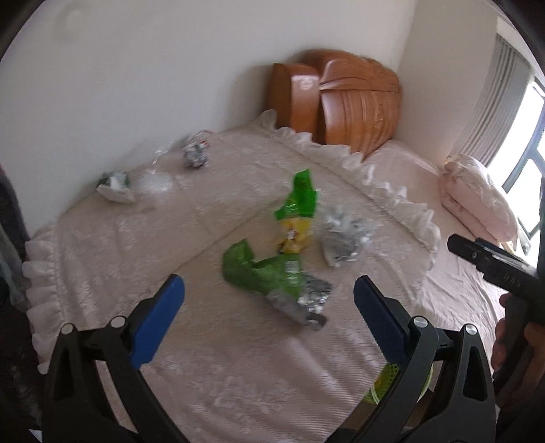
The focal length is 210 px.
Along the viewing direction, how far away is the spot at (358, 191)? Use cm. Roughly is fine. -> 40
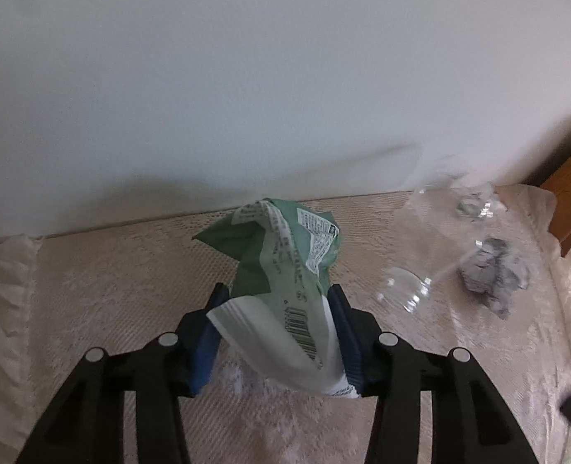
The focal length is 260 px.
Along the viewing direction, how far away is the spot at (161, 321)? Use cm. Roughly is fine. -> 12
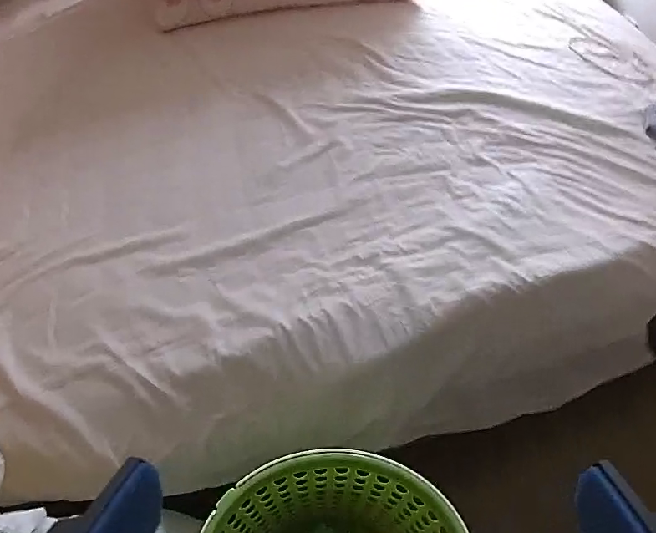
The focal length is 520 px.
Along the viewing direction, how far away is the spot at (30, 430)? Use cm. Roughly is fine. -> 50
